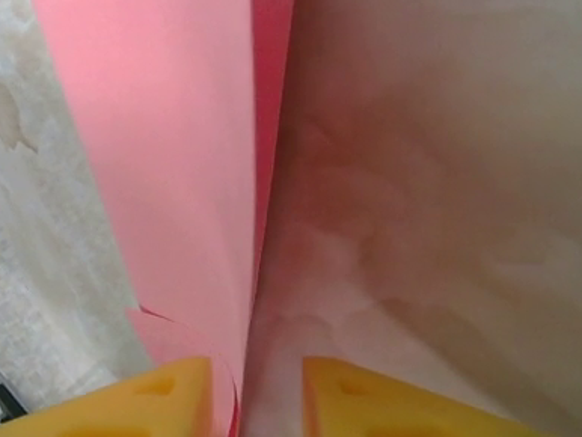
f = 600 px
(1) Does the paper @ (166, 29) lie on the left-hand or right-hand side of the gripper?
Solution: left
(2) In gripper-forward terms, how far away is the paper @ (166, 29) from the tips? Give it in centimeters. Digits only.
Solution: 3.2
